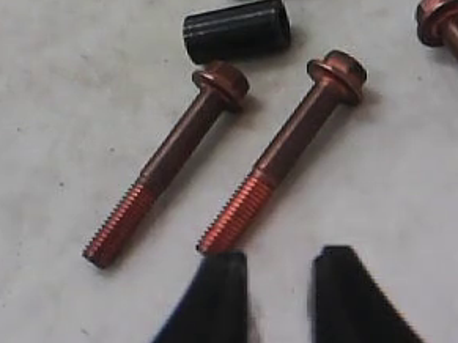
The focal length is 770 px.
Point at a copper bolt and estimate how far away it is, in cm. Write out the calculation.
Pixel: (222, 84)
Edge pixels: (107, 266), (231, 66)
Apparent size = √((231 − 107)² + (266 − 66)²) = 235 px
Real size ≈ 6.7 cm
Distance from the camera = focal length × real size / apparent size = 770 × 6.7 / 235 = 22.0 cm
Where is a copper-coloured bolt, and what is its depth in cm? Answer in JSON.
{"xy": [446, 14], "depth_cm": 21.6}
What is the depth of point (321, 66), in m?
0.217
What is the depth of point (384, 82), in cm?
22.4
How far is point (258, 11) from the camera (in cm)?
23.4
